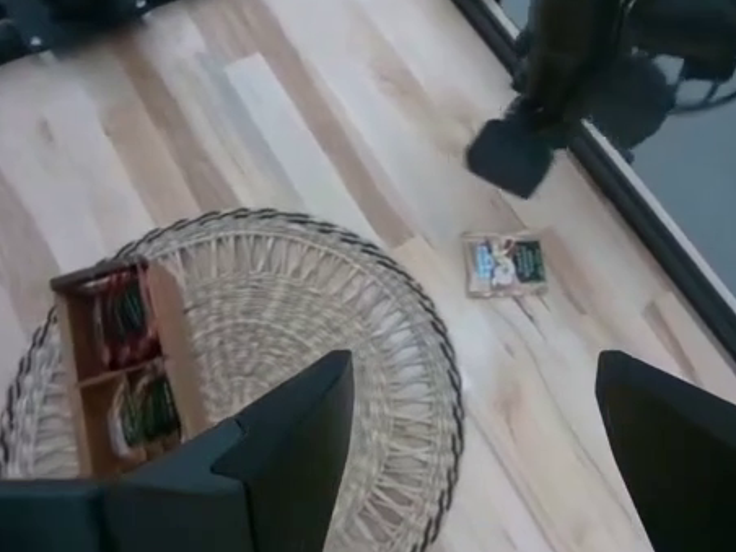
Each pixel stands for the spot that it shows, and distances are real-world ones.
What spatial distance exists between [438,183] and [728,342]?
32.2 centimetres

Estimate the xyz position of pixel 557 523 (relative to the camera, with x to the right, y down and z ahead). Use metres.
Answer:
(0.160, 0.209, 0.426)

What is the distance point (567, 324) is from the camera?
1.581ft

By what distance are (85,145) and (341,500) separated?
1.364ft

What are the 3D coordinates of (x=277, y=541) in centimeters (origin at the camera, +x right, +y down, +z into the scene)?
(-1.2, 3.4, 6.9)

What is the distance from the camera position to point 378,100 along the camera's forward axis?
0.563m

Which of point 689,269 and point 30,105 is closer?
point 689,269

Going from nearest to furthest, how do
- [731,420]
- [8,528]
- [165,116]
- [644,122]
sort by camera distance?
[8,528]
[731,420]
[644,122]
[165,116]

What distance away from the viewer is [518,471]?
0.440 meters

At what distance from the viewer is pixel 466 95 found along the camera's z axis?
0.566 m

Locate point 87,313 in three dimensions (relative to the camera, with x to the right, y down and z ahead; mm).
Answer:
(-216, 29, 432)

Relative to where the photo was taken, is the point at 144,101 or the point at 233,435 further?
the point at 144,101

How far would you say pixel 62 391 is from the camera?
462mm

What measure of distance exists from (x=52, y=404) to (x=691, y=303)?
58.2 cm

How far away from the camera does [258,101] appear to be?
562 mm

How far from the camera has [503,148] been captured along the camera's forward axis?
0.393 metres

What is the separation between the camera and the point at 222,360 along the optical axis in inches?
18.53

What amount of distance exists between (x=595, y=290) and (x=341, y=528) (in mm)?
315

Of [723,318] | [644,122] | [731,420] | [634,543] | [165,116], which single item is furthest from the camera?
[165,116]

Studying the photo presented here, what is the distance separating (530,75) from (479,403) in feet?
0.896

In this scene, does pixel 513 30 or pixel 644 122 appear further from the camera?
pixel 513 30

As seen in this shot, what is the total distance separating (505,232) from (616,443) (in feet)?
1.434

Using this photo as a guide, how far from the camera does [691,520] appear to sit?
0.230ft
